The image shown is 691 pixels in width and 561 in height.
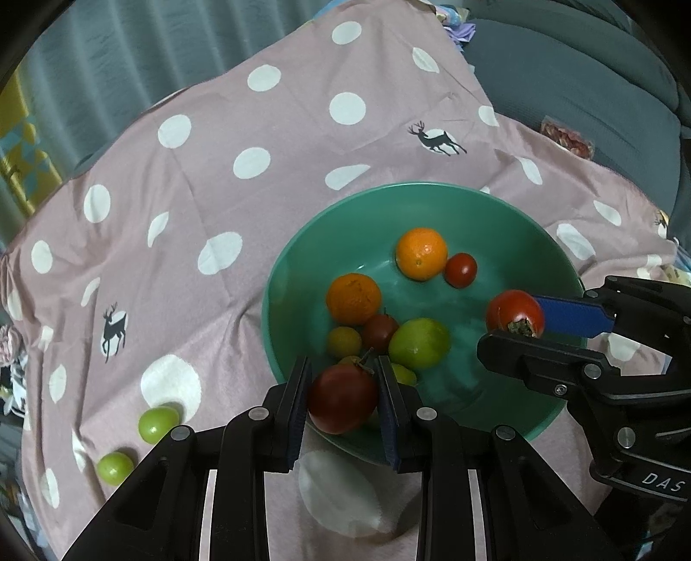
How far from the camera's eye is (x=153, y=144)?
0.339 meters

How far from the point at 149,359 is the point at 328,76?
541 mm

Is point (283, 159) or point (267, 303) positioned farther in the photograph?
point (283, 159)

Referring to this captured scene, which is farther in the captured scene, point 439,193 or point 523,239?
point 439,193

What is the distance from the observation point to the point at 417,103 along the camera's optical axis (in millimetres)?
385

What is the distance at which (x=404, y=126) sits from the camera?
40.7cm

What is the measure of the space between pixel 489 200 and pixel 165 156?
0.508m

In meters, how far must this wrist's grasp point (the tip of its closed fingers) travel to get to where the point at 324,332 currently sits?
0.080

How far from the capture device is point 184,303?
271 mm

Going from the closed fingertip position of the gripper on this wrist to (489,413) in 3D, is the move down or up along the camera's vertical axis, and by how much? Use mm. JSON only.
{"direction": "down", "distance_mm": 42}

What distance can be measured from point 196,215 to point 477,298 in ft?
1.312

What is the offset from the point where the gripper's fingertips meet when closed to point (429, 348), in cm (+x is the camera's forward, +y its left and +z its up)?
(3.8, -5.8, -0.1)

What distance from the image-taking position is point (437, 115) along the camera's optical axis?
1.274 ft

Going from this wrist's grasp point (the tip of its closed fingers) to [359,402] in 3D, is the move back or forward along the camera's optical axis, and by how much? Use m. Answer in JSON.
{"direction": "back", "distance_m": 0.035}

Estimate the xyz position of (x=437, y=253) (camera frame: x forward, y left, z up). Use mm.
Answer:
(211, -79, 34)

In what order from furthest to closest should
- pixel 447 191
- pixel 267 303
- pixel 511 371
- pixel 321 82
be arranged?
pixel 321 82
pixel 447 191
pixel 267 303
pixel 511 371

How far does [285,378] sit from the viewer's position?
5.00 inches

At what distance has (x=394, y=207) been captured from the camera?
21.6 cm

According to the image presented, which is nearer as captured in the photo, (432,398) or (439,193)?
(432,398)

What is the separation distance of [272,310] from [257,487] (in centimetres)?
11.6

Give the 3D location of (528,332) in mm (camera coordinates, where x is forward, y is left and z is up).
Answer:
(85, -72, -14)

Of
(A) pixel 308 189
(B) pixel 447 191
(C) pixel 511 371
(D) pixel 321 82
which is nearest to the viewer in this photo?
(C) pixel 511 371

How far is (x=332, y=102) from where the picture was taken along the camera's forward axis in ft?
1.305

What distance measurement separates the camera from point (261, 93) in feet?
1.246

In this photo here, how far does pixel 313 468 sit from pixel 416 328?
0.116 meters

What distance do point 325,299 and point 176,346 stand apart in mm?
146

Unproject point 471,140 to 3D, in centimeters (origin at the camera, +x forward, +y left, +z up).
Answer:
(38.8, -23.5, 28.5)
